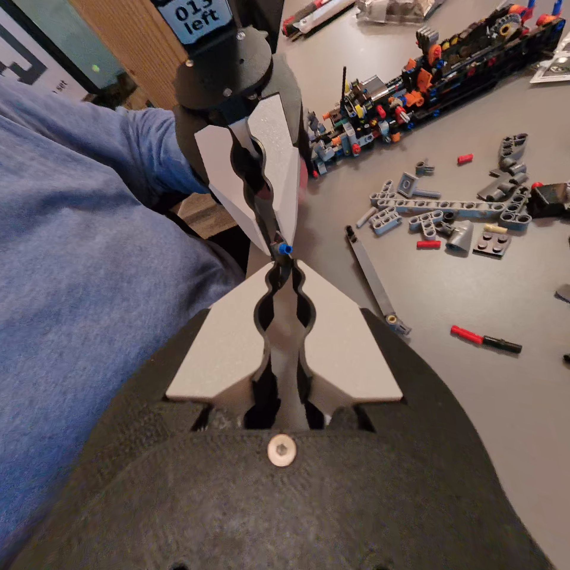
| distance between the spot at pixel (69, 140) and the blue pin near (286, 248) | 13 in. |
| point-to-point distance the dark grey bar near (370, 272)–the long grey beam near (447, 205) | 3 in. |
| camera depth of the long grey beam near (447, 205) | 7 in. |
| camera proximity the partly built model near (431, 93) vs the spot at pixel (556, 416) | The spot at pixel (556, 416). |
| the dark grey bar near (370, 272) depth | 7 in. |
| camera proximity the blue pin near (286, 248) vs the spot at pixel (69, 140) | The blue pin near (286, 248). |
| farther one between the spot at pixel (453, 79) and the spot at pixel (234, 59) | The spot at pixel (453, 79). |
